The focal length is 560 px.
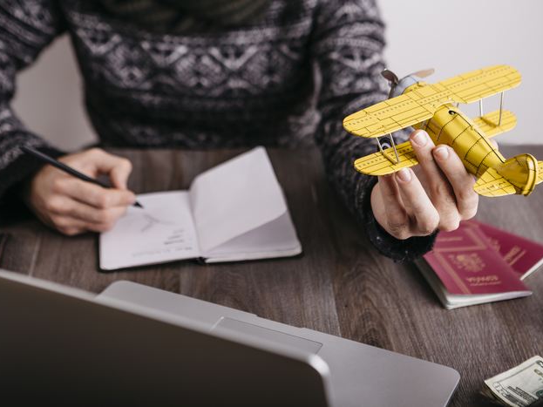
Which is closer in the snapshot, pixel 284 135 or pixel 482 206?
pixel 482 206

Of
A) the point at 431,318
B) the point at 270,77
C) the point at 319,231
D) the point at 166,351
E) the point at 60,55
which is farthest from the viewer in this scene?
the point at 60,55

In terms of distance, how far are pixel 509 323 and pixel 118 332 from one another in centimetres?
58

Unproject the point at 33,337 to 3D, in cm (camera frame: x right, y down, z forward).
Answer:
(-19, 11, 45)

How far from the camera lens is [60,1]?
116cm

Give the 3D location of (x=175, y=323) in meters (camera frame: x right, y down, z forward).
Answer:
(-0.06, 0.08, 0.38)

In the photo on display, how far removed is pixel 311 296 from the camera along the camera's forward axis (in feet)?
2.69

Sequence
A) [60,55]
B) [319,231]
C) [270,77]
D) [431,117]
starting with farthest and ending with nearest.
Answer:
1. [60,55]
2. [270,77]
3. [319,231]
4. [431,117]

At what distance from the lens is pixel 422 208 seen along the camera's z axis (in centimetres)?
67

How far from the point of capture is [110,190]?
936 mm

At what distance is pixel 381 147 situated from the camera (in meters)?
0.64

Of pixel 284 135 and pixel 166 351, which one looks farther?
pixel 284 135

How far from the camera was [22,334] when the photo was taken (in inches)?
17.9

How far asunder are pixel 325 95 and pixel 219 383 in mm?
771

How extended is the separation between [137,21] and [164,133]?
272 mm

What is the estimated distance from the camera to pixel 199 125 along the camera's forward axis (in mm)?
1322

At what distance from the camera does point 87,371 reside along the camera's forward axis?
0.45 metres

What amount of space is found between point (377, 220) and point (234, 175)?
31 centimetres

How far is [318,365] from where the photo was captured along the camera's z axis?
0.36 metres

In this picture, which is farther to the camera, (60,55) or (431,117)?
(60,55)

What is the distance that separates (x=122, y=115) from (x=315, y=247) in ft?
2.13

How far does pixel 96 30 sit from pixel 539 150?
3.04 feet

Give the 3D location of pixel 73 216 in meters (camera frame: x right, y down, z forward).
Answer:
(-0.33, 0.02, 0.93)
